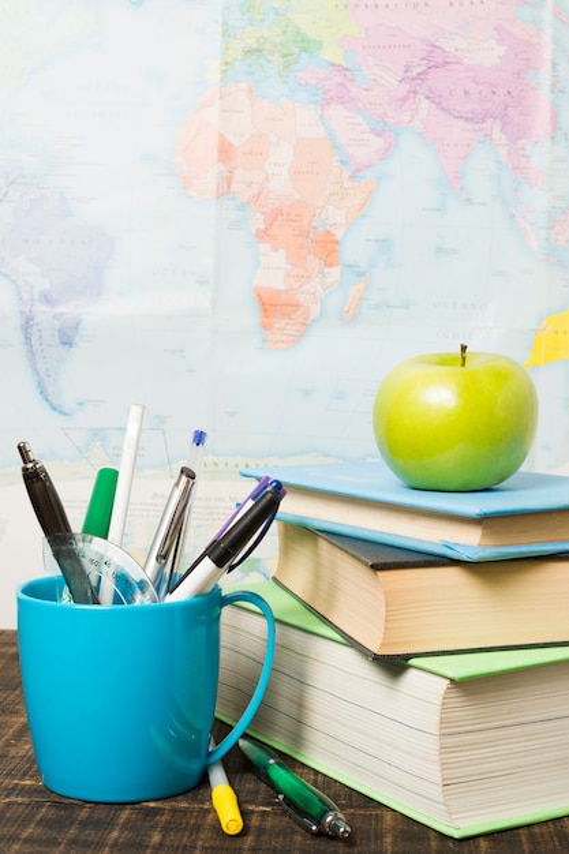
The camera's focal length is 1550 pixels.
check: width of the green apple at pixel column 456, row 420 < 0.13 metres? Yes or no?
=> yes
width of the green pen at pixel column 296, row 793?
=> It's about 0.014 metres across.
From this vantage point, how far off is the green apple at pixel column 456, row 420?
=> The green apple at pixel column 456, row 420 sits about 0.739 metres away.
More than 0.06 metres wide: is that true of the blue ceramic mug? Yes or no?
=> yes
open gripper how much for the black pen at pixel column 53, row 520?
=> Around 0.012 metres, I'd say.
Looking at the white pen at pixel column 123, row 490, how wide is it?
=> 0.007 metres wide.
